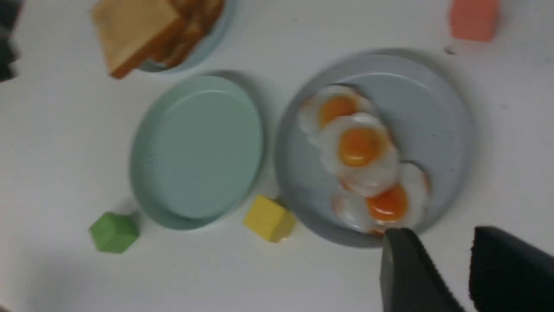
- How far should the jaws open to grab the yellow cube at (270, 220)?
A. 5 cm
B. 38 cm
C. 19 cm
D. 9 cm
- A
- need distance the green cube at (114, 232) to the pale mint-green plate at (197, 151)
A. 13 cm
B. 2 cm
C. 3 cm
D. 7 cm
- A
